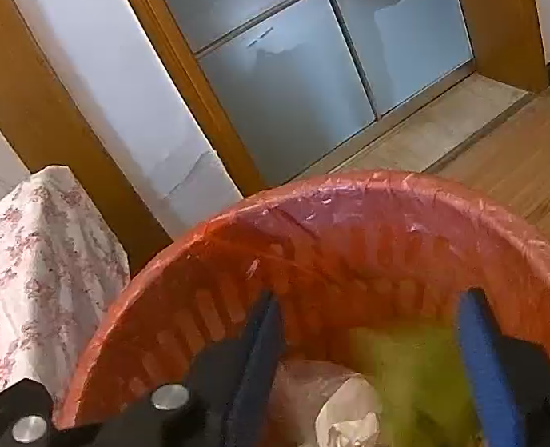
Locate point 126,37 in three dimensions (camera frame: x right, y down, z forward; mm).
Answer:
(-310, -360, 905)

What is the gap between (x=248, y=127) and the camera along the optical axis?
144.2cm

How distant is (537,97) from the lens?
55.71 inches

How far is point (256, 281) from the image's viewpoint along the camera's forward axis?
33.5 cm

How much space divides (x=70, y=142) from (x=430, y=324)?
2.789 feet

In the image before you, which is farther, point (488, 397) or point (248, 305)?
point (248, 305)

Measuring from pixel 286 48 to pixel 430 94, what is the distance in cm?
57.8

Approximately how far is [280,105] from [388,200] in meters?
1.228

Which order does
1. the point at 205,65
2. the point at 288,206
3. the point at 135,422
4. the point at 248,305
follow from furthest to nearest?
the point at 205,65, the point at 248,305, the point at 288,206, the point at 135,422

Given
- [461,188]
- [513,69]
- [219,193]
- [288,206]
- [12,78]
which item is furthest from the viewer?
[513,69]

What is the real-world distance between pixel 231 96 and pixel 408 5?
64.3 cm

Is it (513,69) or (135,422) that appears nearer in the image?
(135,422)

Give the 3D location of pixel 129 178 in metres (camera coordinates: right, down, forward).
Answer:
(-0.325, -0.093, 1.052)

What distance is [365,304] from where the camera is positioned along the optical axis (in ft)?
1.135

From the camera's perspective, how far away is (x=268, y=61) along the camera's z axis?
53.71 inches

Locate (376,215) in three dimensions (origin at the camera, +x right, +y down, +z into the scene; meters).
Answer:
(0.060, -0.005, 0.287)

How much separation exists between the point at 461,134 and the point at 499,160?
0.188 m

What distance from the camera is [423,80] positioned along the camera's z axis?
159.6 cm

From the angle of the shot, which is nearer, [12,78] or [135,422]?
[135,422]

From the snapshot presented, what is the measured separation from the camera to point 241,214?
0.311m

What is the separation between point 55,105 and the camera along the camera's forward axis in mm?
898

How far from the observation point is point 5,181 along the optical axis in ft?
3.065

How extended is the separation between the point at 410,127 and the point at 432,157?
0.191 meters
